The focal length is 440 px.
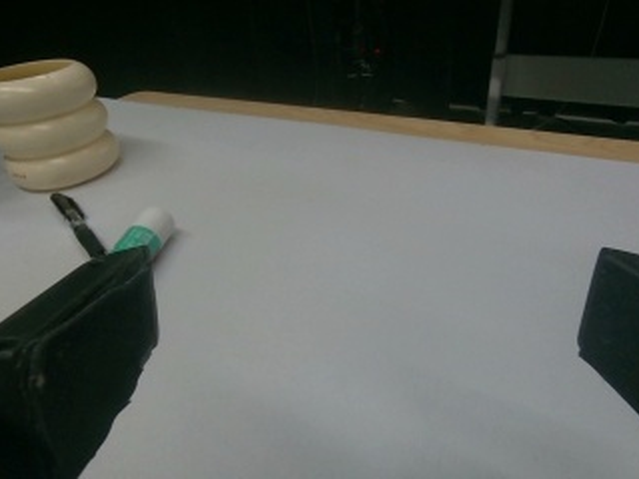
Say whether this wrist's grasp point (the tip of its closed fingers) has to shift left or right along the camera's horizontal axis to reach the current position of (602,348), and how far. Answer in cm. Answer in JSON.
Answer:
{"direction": "right", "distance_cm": 4.5}

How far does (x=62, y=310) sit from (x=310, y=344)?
0.577ft

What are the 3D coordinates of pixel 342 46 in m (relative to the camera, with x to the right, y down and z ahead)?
(0.091, -0.758, 1.702)

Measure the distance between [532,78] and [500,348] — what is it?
1.61m

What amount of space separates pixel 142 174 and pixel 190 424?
0.942ft

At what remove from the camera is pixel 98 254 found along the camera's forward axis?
29.8 cm

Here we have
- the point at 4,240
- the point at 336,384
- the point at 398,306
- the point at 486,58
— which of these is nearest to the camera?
the point at 336,384

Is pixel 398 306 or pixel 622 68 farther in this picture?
pixel 622 68

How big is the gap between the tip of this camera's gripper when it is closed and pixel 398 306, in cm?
14.1

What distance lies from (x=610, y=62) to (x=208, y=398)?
1.65m

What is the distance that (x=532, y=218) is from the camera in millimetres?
300

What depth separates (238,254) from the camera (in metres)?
0.30

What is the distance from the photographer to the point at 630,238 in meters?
0.27

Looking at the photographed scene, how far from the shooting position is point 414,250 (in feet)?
0.93

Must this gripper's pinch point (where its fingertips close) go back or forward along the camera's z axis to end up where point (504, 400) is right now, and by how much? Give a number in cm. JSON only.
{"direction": "forward", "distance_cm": 8.1}

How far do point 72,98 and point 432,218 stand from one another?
0.32m

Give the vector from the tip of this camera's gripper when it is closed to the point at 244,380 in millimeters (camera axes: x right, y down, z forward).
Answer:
(-47, 63, 102)

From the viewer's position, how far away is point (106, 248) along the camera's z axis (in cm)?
31.7

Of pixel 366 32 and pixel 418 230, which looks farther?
pixel 366 32

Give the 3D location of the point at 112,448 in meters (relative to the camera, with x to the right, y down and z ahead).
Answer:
(-0.091, 0.092, 0.192)

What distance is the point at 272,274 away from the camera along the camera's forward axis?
0.28m

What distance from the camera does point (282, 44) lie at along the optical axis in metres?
1.54

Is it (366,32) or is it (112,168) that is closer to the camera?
(112,168)

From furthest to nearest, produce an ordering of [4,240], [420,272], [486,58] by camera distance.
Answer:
[486,58] > [4,240] > [420,272]

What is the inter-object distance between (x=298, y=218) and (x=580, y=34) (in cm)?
170.4

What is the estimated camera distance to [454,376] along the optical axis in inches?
8.08

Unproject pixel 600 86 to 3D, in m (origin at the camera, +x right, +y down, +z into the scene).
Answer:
(0.935, -0.508, 1.425)
